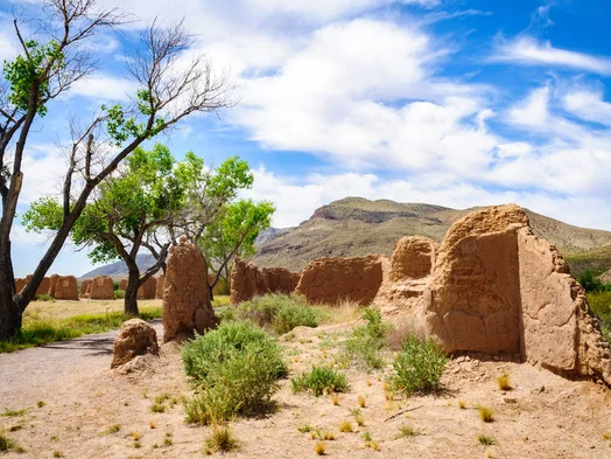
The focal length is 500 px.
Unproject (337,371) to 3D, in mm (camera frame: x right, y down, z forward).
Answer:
(530, 2358, 8213)

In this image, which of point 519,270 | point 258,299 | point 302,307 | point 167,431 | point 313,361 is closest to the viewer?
point 167,431

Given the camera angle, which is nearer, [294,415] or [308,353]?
[294,415]

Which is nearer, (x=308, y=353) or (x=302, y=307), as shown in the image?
(x=308, y=353)

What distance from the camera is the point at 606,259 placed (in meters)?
44.8

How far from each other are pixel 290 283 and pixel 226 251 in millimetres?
14724

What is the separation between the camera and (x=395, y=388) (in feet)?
23.6

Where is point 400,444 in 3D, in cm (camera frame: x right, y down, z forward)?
(104, 234, 542)

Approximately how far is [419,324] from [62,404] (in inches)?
240

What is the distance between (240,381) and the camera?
22.5 ft

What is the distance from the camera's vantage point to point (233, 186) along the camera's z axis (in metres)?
27.8

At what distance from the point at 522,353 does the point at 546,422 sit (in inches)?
65.7

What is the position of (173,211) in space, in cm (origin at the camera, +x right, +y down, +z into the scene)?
(-597, -79, 2225)

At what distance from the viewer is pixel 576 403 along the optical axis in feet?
19.4

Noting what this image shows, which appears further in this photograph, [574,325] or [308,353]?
[308,353]

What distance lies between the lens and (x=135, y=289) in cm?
2118

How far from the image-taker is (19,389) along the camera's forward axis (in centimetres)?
853

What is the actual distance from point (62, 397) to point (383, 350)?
18.5 ft

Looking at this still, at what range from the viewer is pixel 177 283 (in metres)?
11.1

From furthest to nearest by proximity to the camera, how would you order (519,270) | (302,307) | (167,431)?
(302,307), (519,270), (167,431)

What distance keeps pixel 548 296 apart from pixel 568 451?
7.06 ft

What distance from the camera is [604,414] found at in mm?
5623

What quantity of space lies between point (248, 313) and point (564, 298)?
1143cm
